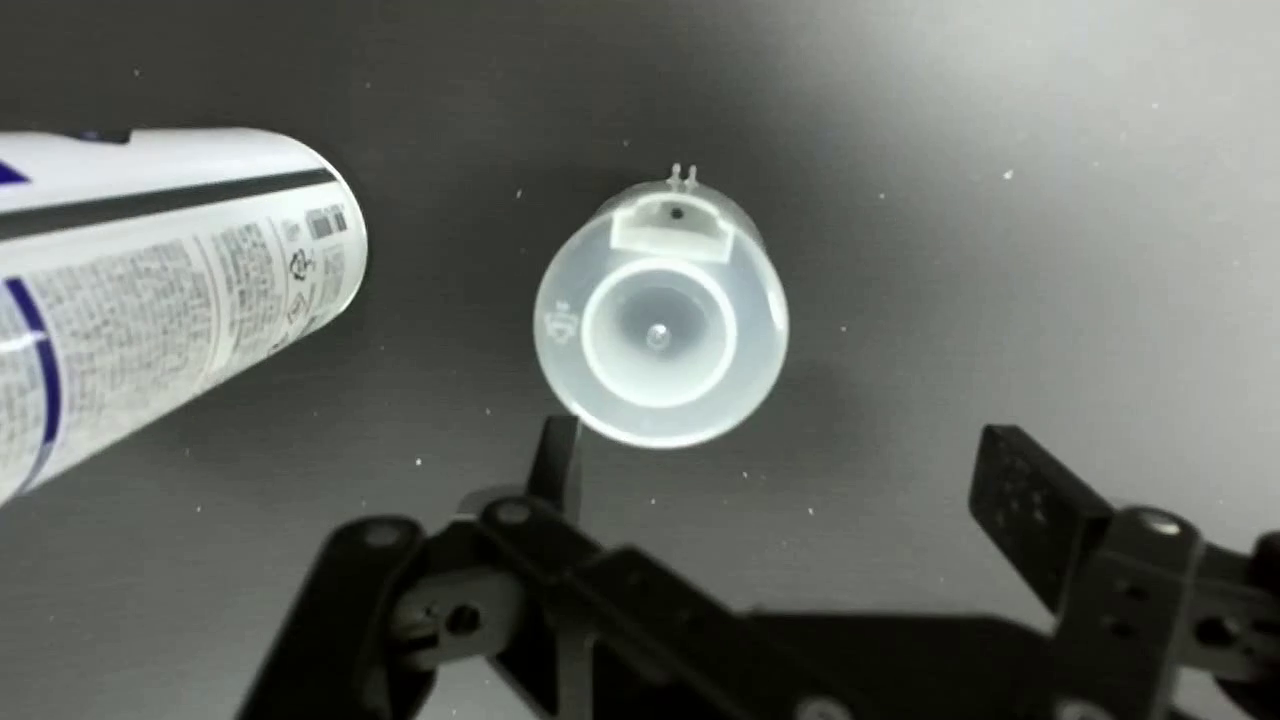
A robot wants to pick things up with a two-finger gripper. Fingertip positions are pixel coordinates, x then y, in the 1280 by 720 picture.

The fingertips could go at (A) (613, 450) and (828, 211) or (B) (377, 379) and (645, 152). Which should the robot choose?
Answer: A

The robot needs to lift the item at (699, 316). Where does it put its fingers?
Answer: [[510, 271], [816, 315]]

